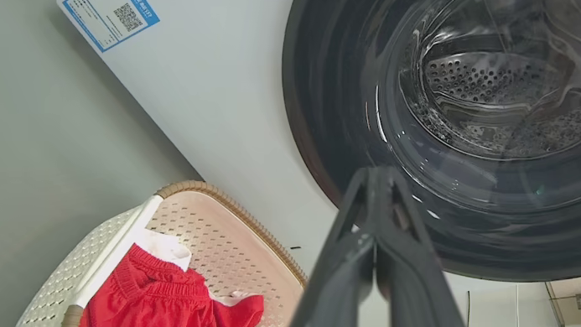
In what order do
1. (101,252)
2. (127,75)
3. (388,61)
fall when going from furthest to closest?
(127,75), (388,61), (101,252)

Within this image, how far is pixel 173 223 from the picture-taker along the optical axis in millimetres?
524

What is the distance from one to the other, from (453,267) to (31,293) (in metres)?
0.484

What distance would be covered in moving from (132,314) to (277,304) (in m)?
0.186

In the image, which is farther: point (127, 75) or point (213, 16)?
point (127, 75)

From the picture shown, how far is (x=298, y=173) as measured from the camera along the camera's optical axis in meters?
0.549

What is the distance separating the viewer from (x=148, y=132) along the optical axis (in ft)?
2.066

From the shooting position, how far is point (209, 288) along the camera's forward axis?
57.8 cm

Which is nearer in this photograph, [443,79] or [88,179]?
[443,79]

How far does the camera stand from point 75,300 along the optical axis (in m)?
0.337

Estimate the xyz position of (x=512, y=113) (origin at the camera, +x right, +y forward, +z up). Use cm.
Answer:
(26.0, 44.0, 5.9)

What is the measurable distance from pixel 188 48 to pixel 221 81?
5.2 cm

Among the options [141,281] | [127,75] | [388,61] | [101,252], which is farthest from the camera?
[127,75]

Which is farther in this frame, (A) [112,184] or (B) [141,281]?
(A) [112,184]

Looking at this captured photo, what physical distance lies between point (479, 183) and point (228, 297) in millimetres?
375

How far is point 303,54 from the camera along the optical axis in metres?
0.416

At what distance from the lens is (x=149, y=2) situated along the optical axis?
0.487 metres

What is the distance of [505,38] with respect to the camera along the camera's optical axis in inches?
15.57

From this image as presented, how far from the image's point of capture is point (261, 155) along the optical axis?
554mm

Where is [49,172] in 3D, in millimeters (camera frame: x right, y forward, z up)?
(-266, 508, -10)

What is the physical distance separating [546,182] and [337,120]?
27.1cm

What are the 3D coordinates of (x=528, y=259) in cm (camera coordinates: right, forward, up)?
(30.4, 47.4, -12.5)

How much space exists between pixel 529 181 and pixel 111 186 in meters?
0.531
